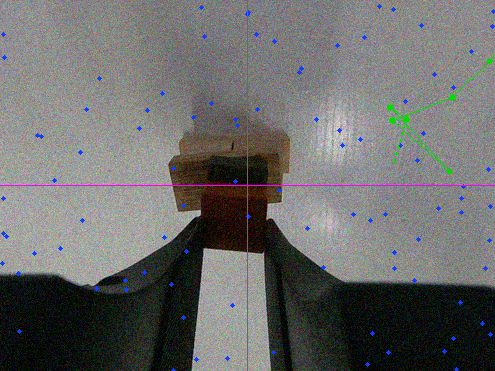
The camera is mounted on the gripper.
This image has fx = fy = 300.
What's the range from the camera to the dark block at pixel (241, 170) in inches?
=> 6
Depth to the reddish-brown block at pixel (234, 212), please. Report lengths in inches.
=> 5
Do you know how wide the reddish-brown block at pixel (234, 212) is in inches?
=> 1
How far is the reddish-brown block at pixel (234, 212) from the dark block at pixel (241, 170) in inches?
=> 1
